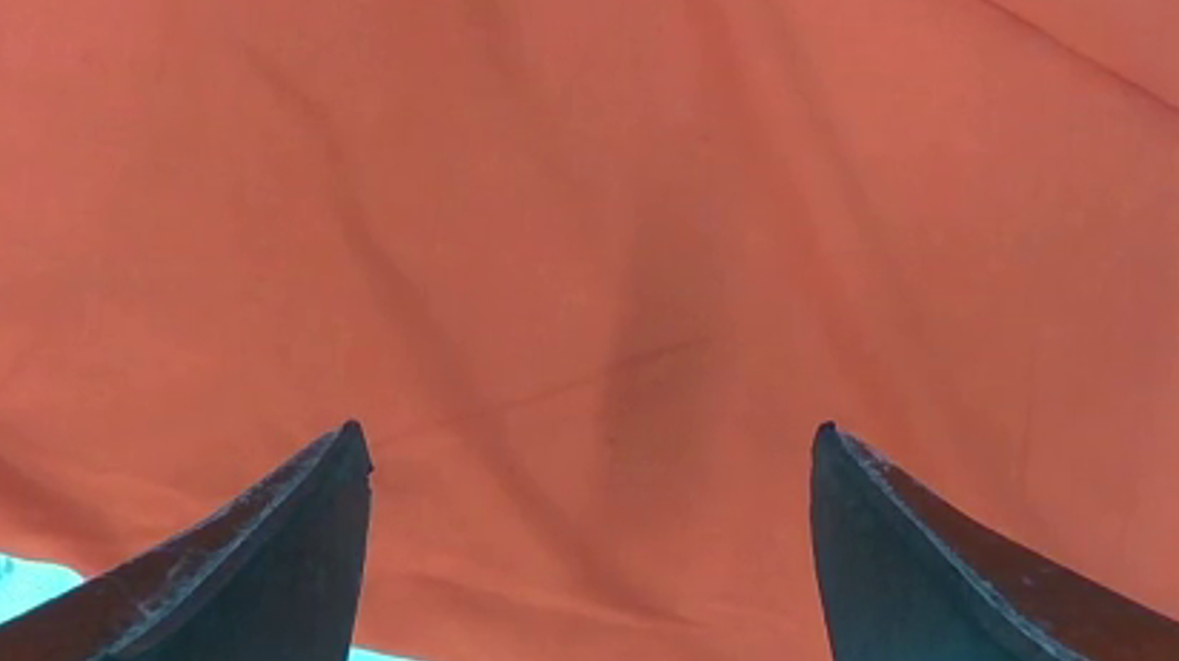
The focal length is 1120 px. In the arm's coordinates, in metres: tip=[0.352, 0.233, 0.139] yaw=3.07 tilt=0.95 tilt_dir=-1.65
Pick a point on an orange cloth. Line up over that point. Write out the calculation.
Orange cloth: pixel (596, 55)
Going straight down, the gripper lands at: (582, 430)
Error right in the image: about 0.005 m
Error up in the image: about 0.091 m
Image right, in the arm's axes = (cos(yaw), sin(yaw)) = (cos(3.07), sin(3.07)) = (-0.997, 0.072)
Image up, in the arm's axes = (-sin(yaw), cos(yaw)) = (-0.072, -0.997)
Move = error right * image right + error up * image up = 0.005 * (-0.997, 0.072) + 0.091 * (-0.072, -0.997) = (-0.012, -0.090) m
Goal = tip + move = (0.352, 0.233) + (-0.012, -0.090) = (0.340, 0.143) m
Distance to move = sqrt((-0.012)^2 + (-0.090)^2) = 0.091 m
Lined up already (within 0.02 m)? 0.091 >= 0.02, so no
